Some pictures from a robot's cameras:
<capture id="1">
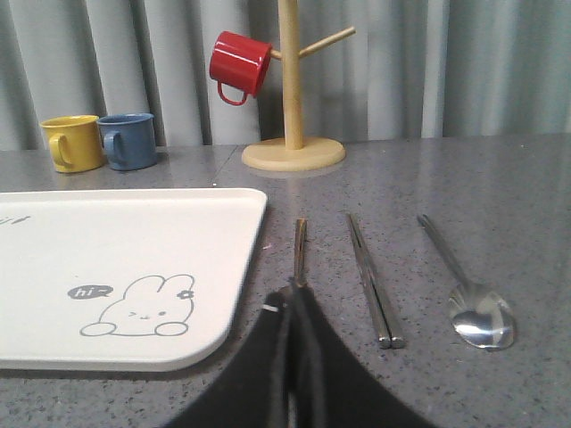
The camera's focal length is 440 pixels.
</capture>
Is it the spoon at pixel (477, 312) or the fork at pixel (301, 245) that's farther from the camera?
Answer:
the fork
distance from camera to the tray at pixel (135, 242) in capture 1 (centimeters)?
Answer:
39 centimetres
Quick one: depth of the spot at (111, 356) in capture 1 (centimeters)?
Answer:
25 centimetres
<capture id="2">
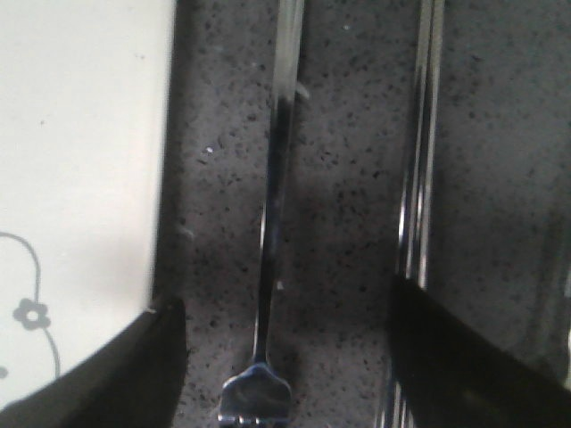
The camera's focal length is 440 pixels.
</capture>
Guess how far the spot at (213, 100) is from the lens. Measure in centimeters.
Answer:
15 centimetres
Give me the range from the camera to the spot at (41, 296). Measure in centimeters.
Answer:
15 centimetres
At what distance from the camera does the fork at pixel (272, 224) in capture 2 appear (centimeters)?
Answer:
15 centimetres
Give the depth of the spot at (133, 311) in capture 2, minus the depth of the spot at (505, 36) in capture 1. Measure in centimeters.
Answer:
-48 centimetres
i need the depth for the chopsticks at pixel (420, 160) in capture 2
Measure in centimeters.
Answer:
16 centimetres
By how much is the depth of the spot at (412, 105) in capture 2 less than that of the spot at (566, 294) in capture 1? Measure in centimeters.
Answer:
13 centimetres
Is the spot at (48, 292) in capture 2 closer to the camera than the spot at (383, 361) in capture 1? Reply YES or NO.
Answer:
YES
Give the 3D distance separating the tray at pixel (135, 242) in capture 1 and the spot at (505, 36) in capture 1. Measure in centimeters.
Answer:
58 centimetres
